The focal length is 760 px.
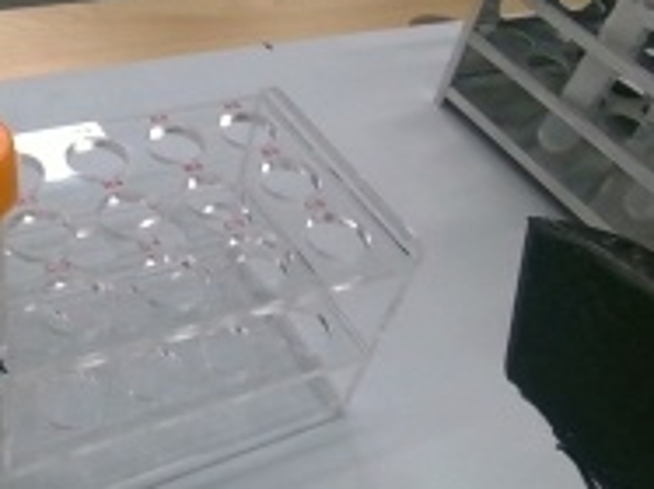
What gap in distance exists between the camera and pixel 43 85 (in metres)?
0.336

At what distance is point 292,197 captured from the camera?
8.24 inches

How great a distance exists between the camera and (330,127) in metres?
0.368

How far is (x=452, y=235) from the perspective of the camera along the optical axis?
33.1 centimetres

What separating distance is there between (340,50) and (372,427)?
0.240m

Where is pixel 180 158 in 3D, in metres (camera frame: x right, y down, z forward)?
(-0.041, -0.024, 0.211)

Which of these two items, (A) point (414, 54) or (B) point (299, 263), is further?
(A) point (414, 54)

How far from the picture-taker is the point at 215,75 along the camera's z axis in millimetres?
377

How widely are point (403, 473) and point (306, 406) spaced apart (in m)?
0.035

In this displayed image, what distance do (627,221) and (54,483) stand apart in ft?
0.816

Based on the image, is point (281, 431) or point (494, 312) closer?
point (281, 431)

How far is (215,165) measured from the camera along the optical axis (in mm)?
211

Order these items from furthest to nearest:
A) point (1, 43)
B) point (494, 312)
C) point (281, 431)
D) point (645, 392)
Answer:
point (1, 43)
point (494, 312)
point (281, 431)
point (645, 392)

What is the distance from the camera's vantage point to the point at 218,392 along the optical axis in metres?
0.205

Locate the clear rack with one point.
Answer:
(187,291)

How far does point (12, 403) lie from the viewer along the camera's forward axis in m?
0.171

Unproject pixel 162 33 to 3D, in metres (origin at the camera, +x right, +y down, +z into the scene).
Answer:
(-0.096, -0.124, 0.435)

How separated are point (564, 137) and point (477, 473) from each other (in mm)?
170
